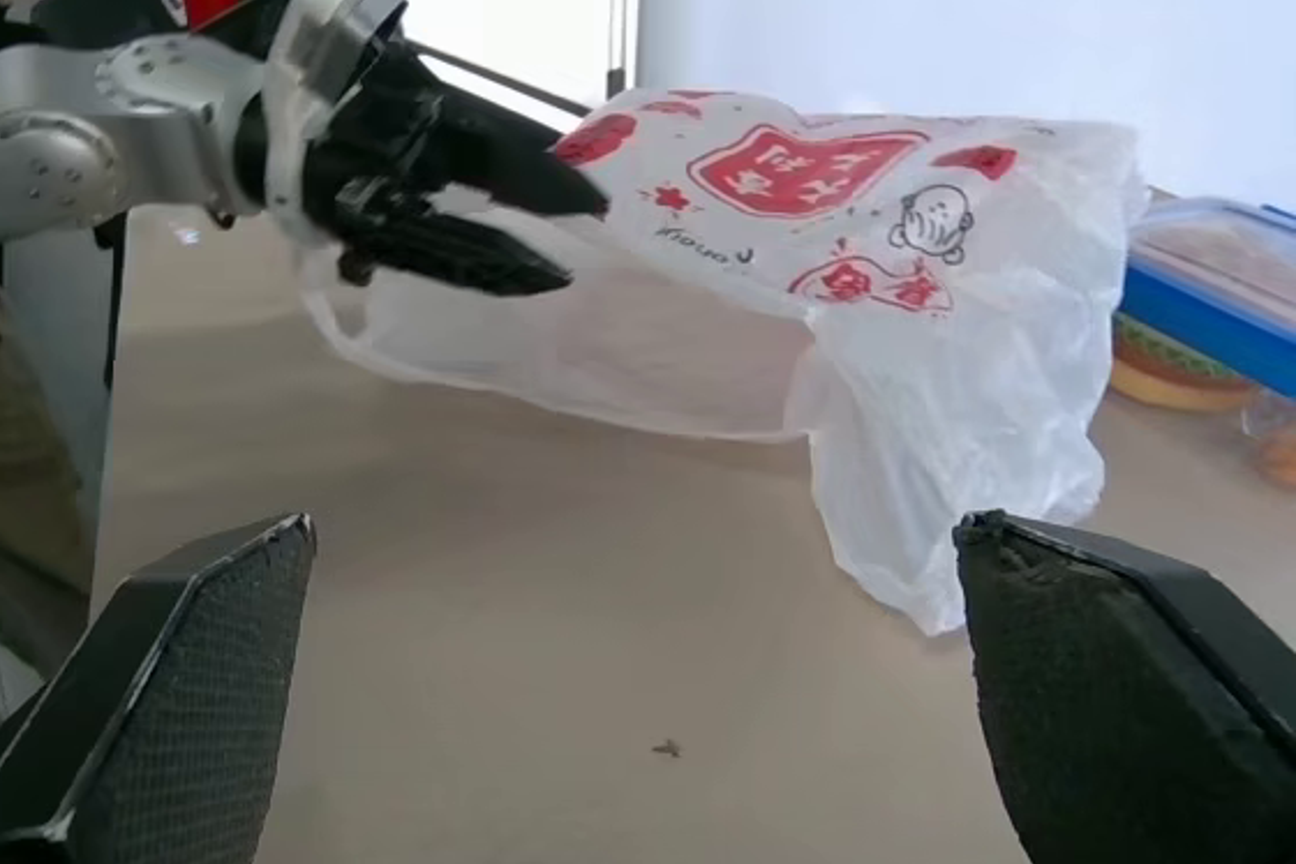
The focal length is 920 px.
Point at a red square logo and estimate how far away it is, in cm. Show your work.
Location: (775, 172)
Endpoints: (689, 167), (878, 176)
Size in pixels = sqrt((878 - 689)^2 + (176 - 167)^2) = 189 px
True size: about 8.8 cm
Depth = focal length * true size / size in pixels = 920 * 8.8 / 189 = 42.8 cm
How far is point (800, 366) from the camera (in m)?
0.360
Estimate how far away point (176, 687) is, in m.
0.067
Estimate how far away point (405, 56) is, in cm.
31.1
